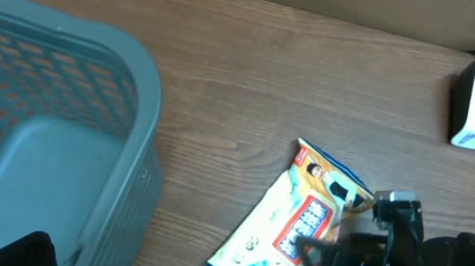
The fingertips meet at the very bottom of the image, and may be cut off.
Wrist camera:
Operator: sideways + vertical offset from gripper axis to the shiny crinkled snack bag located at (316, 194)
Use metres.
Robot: right 0.096 m and down 0.236 m
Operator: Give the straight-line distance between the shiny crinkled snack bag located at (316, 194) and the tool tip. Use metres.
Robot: approximately 0.422 m
